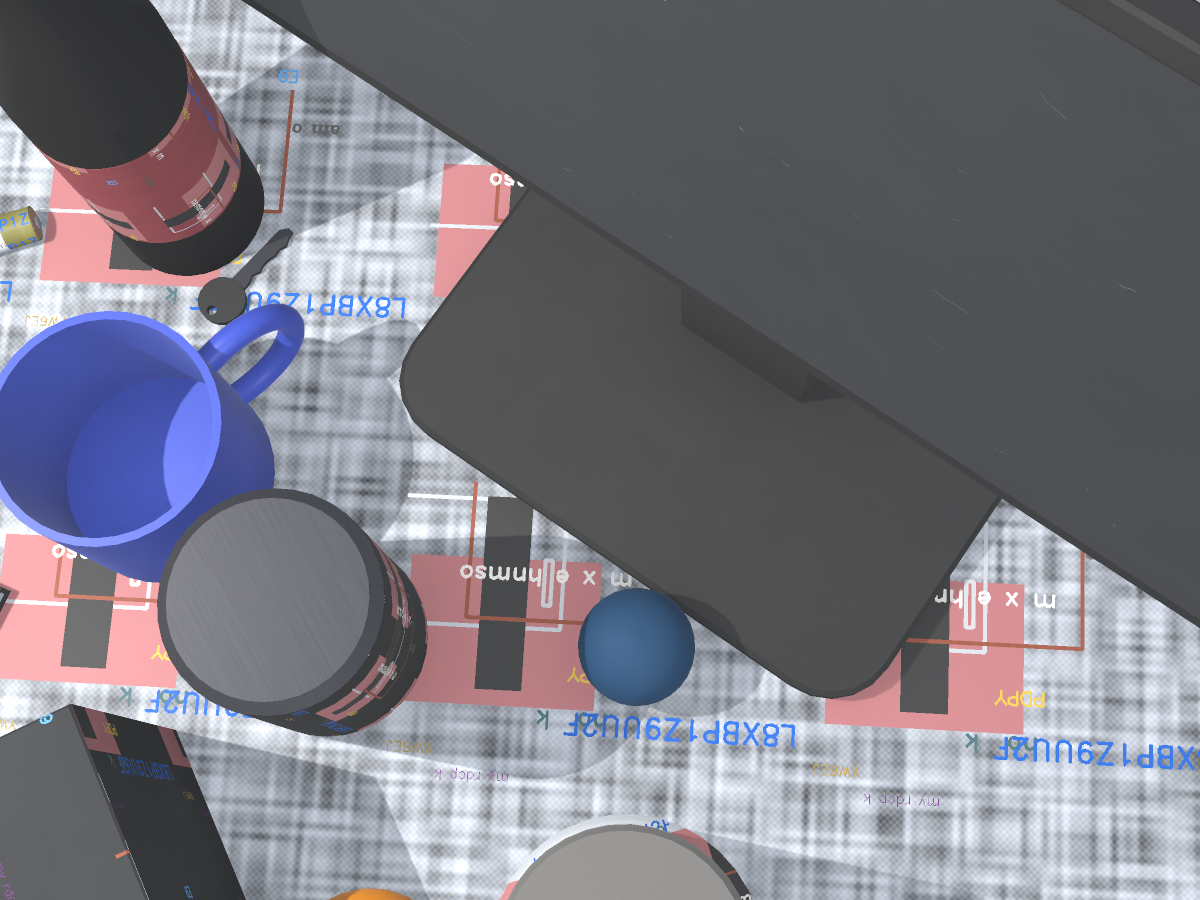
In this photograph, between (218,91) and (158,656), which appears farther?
(218,91)

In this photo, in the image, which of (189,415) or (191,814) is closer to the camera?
(191,814)

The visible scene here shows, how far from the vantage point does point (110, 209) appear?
0.651 meters

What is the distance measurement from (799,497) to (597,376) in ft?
0.296

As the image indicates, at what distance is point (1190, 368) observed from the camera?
0.408 m

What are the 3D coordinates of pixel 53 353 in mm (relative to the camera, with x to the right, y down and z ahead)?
(-195, -34, 645)

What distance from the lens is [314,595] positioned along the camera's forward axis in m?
0.579

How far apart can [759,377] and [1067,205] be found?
0.320 m

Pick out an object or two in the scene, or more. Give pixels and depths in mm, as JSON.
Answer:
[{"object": "monitor", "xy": [848, 242], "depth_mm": 474}, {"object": "mug", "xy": [135, 431], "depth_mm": 705}]

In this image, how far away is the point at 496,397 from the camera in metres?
0.695

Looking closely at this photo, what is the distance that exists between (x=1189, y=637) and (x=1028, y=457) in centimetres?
17.7

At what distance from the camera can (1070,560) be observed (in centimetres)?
68.1

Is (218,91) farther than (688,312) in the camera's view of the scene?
Yes

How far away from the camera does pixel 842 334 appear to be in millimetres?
546

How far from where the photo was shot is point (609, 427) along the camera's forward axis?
27.17 inches

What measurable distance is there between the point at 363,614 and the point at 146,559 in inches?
4.36

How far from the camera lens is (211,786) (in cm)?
67.7

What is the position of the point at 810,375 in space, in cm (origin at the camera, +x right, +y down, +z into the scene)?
(7.7, -2.7, 65.9)
